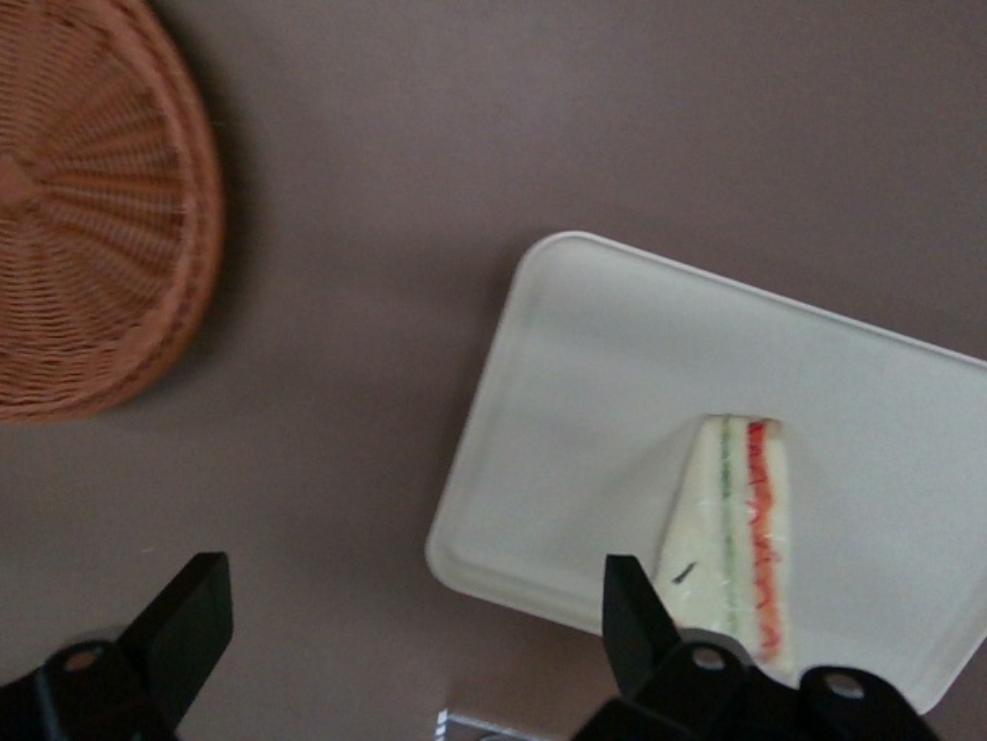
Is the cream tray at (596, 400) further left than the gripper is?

nope

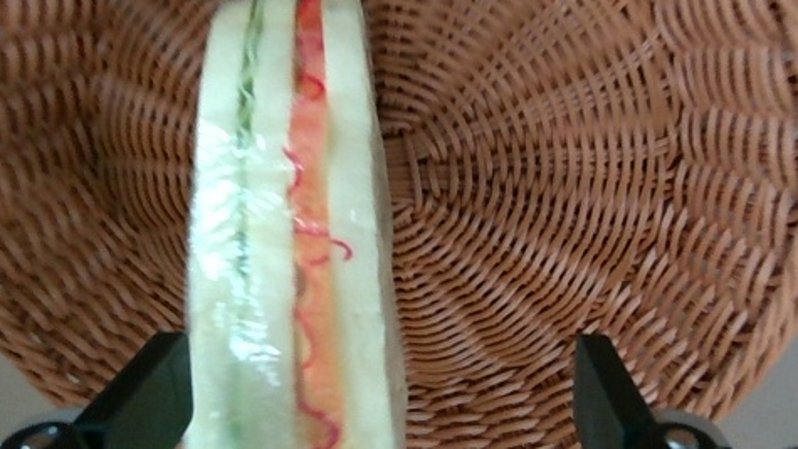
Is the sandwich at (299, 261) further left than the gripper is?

yep

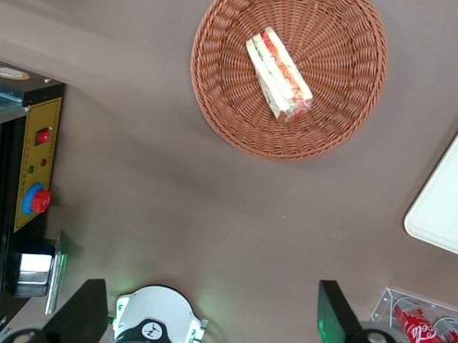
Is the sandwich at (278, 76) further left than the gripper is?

nope

